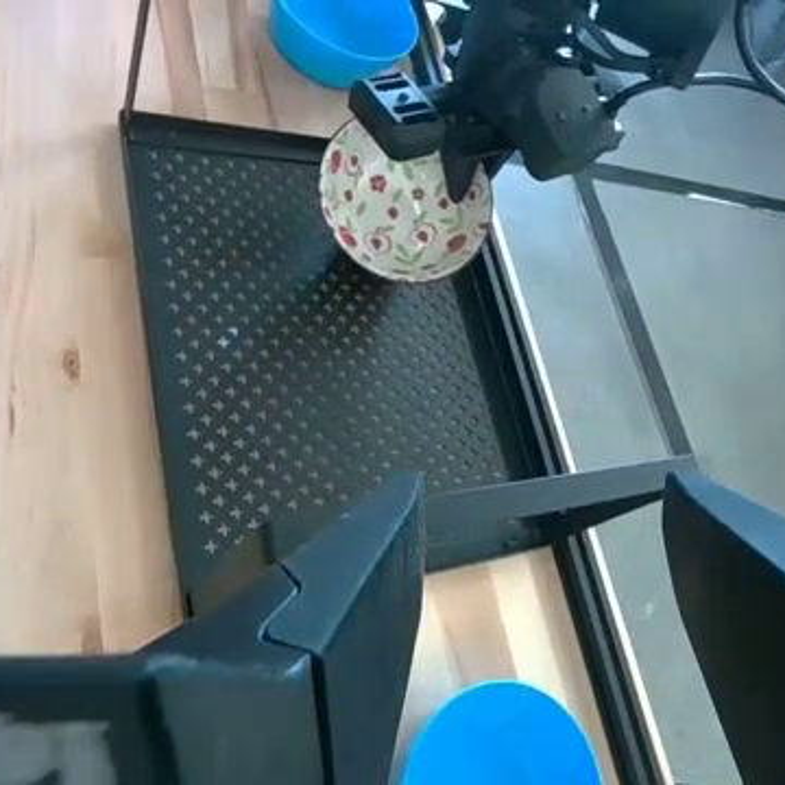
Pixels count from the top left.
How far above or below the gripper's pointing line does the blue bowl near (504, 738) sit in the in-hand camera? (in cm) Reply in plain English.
To line the gripper up with the blue bowl near (504, 738) in its own frame, it must move 25.9 cm down.
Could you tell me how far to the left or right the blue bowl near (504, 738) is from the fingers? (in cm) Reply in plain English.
The sideways correction needed to align the end effector with the blue bowl near (504, 738) is 0.5 cm to the left.
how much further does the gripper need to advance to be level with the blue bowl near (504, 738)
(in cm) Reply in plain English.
The approach-axis offset between the TCP and the blue bowl near (504, 738) is 20.0 cm.
